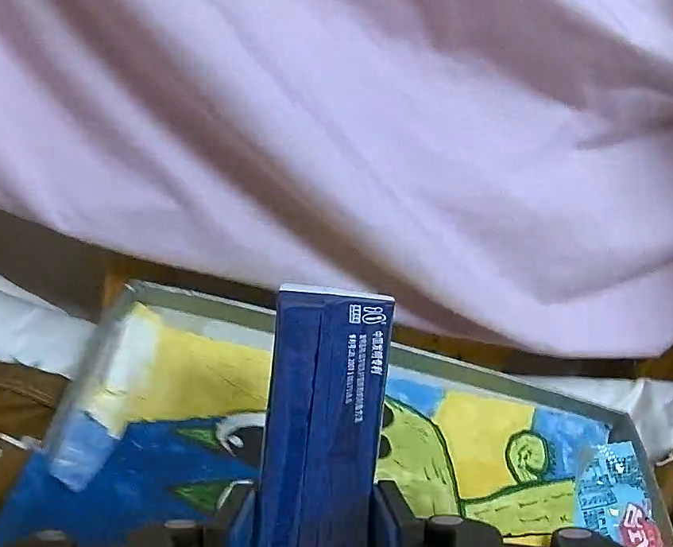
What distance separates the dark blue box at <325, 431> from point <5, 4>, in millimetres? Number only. 272
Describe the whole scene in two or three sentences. Pale pink fabric hangs in folds across the upper part of the view. Below it is a shallow tray or box with a painting in yellow, blue and green, and a light blue printed packet lies at its right side. In front, dark gripper jaws hold a narrow dark blue box with white writing on it.
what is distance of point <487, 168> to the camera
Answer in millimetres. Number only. 374
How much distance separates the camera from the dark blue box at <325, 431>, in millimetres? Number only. 139
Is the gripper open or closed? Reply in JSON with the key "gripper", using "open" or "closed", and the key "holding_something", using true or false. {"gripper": "closed", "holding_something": true}
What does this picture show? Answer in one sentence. A gripper holds a slim dark blue box with white Chinese text upright over a shallow tray painted in bright colours, with pink fabric behind it.
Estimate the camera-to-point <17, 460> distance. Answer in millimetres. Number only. 256
